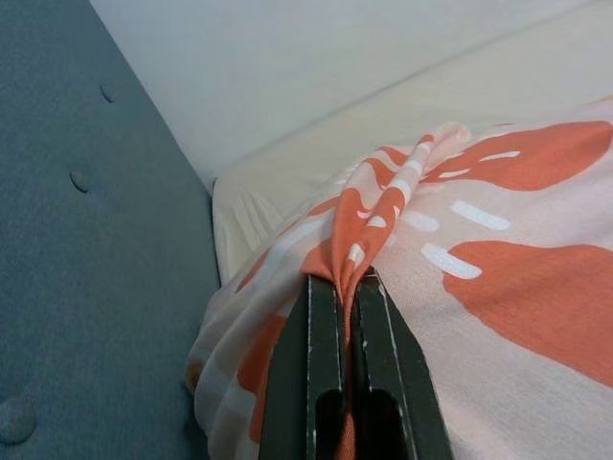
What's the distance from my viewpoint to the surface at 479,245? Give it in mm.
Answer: 128
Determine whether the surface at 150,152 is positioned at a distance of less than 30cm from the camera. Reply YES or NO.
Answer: NO
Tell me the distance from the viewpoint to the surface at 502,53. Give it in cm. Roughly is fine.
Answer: 90
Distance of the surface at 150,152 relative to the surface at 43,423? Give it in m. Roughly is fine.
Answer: 0.45
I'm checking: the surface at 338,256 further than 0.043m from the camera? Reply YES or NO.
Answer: YES
